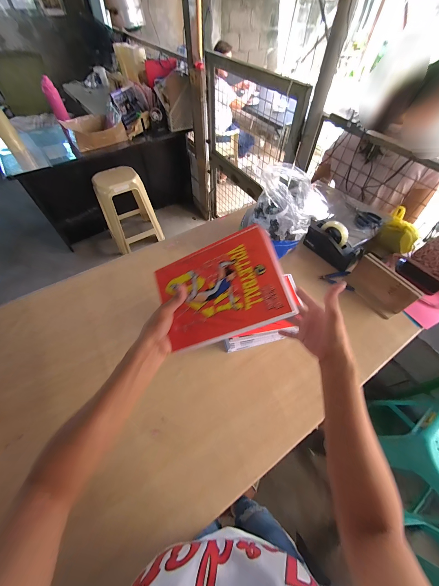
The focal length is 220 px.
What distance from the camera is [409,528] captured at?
3.746ft

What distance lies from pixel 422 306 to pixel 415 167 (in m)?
0.560

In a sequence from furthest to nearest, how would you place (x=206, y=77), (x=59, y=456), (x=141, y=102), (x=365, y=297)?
(x=141, y=102), (x=206, y=77), (x=365, y=297), (x=59, y=456)

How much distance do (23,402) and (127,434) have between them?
304mm

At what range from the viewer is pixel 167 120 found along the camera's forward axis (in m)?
2.054

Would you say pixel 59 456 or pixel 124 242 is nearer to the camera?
pixel 59 456

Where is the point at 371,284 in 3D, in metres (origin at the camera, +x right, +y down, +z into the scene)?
(0.535, -0.031, 0.764)

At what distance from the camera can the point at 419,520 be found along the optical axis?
1.087 m

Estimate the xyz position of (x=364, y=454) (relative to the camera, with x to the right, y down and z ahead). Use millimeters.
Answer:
(192, 214, 287)

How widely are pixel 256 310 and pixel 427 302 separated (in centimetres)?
86.7

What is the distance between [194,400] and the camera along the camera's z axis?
603 millimetres

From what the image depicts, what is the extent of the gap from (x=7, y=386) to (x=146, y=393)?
1.304ft

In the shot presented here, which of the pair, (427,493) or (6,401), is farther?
(427,493)

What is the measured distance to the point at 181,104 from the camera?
6.530ft

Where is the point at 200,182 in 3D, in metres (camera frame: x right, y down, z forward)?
(-0.212, -1.232, 2.421)

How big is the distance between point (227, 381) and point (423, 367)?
3.809 ft

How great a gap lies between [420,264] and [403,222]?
0.603ft

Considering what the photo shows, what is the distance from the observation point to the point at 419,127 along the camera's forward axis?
48.86 inches

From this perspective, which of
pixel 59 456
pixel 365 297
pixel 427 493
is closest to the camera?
pixel 59 456

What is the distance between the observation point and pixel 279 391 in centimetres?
58.7

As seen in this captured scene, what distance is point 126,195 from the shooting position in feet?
7.479

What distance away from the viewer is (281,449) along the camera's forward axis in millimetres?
522

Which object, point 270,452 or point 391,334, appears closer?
point 270,452
